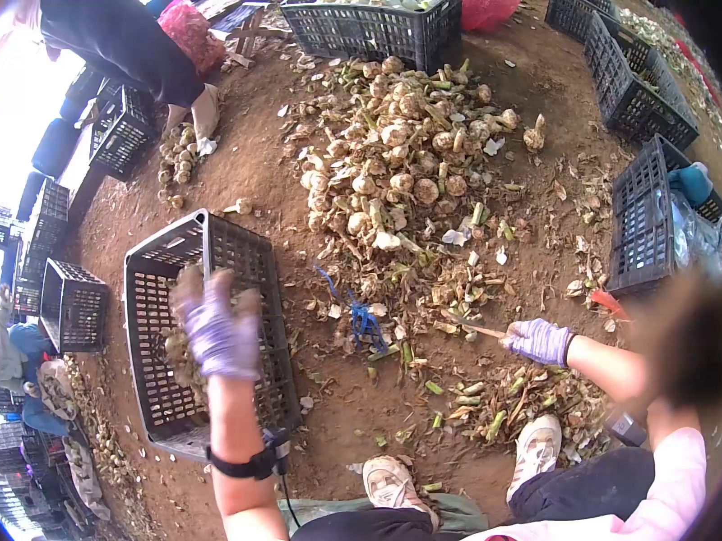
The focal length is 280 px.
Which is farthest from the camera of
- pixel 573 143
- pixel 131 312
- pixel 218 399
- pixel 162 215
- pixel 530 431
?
pixel 162 215

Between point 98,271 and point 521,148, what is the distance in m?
1.619

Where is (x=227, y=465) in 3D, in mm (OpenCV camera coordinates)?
(-154, 229, 236)

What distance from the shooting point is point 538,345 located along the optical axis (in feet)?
1.085

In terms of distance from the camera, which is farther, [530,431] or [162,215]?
[162,215]

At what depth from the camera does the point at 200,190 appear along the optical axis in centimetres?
72.9

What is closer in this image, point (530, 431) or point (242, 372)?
point (242, 372)

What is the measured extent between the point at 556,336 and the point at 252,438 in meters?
0.422

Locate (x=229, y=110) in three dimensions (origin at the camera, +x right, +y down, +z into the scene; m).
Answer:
(-0.440, -0.554, 0.757)

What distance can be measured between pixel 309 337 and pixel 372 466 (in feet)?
1.020

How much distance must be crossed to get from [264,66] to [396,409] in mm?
1139

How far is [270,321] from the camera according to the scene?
0.562m

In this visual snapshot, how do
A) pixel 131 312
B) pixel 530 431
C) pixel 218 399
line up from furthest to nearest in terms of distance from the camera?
pixel 131 312 → pixel 530 431 → pixel 218 399

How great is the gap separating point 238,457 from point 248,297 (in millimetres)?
200

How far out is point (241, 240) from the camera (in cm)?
51.4

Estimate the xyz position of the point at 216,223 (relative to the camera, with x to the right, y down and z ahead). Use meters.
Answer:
(-0.252, -0.084, 0.433)

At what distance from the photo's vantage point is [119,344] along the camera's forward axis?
2.405 ft

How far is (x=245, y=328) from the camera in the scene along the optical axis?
0.944ft

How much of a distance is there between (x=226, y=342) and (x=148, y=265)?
0.441 metres

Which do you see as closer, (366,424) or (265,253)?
(366,424)

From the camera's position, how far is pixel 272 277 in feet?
1.966

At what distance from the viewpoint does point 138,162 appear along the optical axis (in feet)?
2.813

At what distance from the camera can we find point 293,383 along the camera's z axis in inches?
22.07
